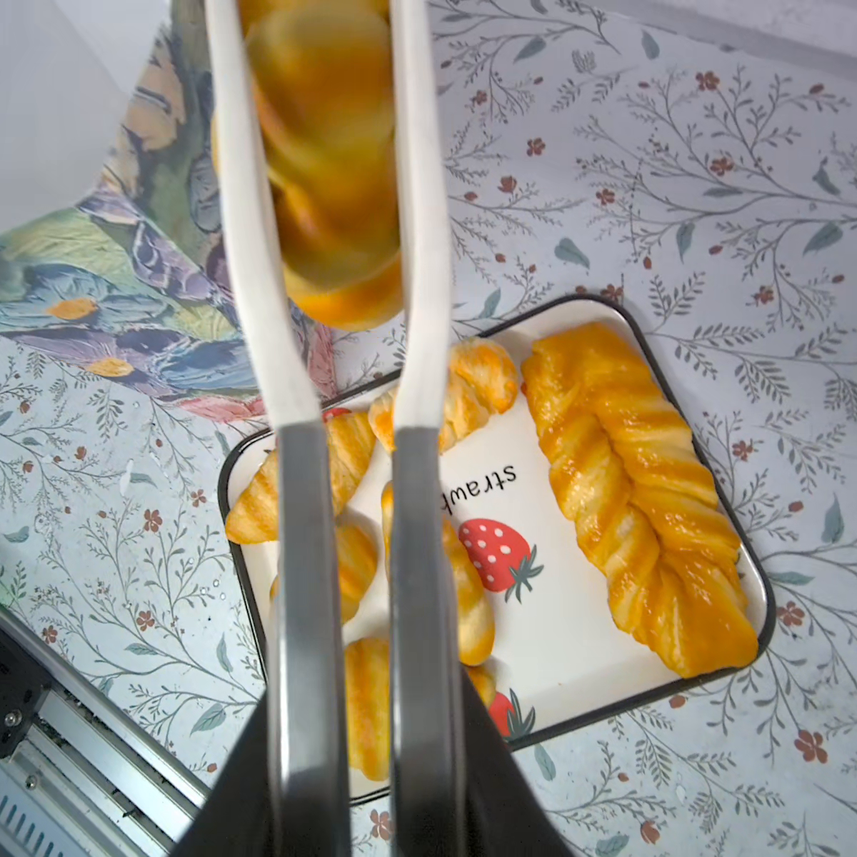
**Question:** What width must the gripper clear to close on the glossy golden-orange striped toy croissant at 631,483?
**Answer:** 3.6 inches.

